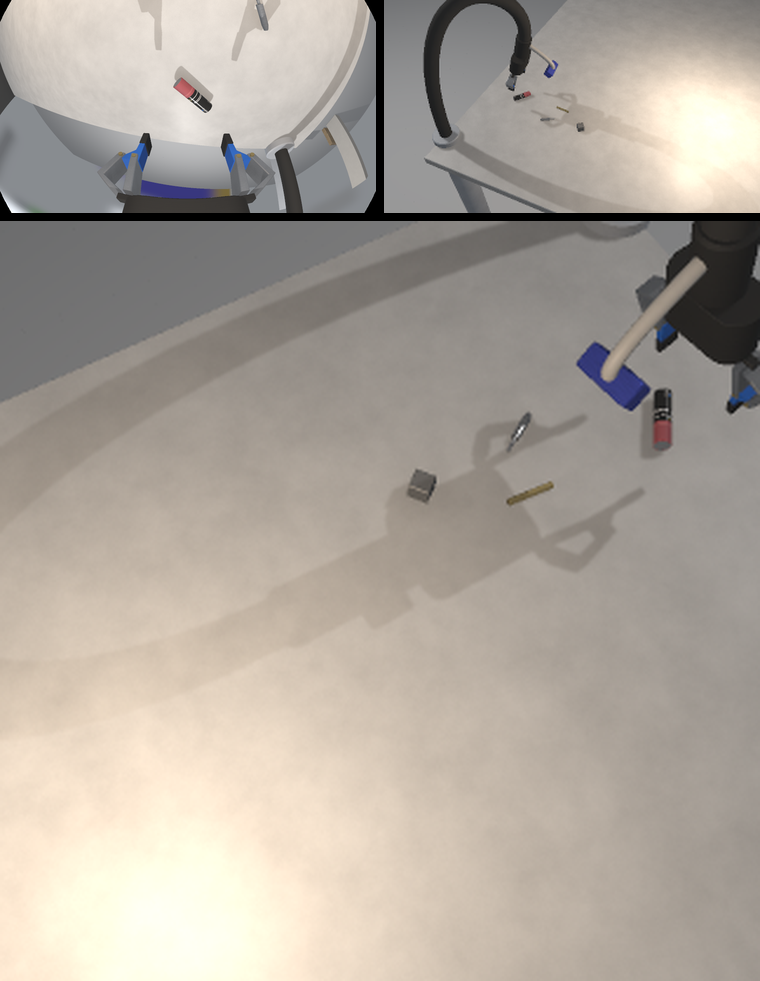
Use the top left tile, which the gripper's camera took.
Relative to the camera, point (x=197, y=93) is deeper than point (x=135, y=24) by 5.3 cm.
Between the battery @ (x=192, y=95) and the plug @ (x=262, y=15), the one that lies farther from the camera is the battery.
Relative to the camera, point (x=279, y=124) sits at a depth of 23.1 cm.
Point (x=162, y=169) is at a depth of 253.7 cm.
Seen from the camera, point (x=304, y=103) lies at a depth of 18.6 cm.
Seen from the camera, point (x=254, y=49) lies at a depth of 14.0 cm.
